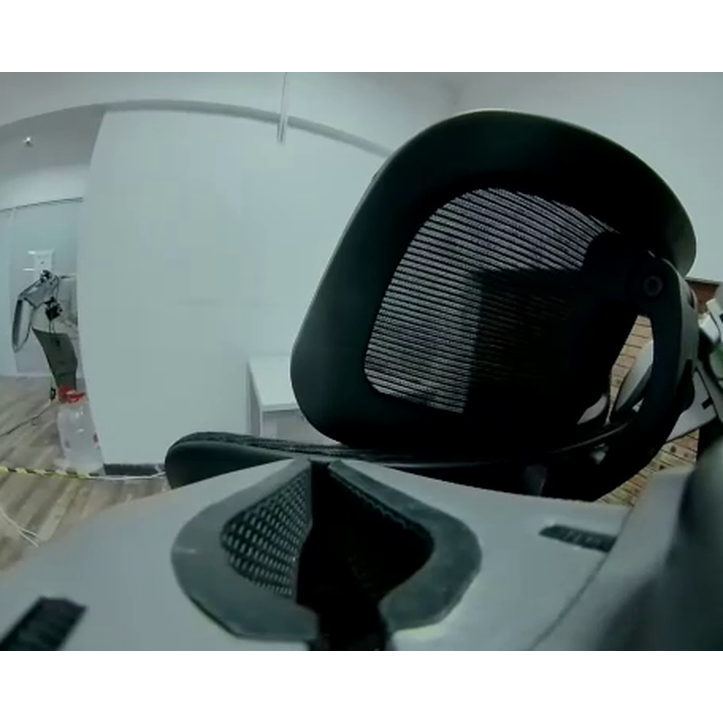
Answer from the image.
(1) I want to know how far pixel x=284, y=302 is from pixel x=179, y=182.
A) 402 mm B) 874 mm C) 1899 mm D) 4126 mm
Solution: B
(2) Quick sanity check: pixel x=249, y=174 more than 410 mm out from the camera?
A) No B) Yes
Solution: B
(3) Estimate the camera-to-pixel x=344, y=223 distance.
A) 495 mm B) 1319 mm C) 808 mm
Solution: B
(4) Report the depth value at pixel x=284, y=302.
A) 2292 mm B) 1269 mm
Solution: B
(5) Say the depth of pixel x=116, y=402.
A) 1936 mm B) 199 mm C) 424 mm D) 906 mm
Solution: D
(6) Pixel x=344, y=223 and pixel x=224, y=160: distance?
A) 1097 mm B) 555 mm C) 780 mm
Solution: C
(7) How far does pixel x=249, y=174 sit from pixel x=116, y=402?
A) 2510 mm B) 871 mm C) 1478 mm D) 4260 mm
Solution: C
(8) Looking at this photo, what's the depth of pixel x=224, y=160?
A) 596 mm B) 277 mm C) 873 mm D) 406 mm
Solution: C
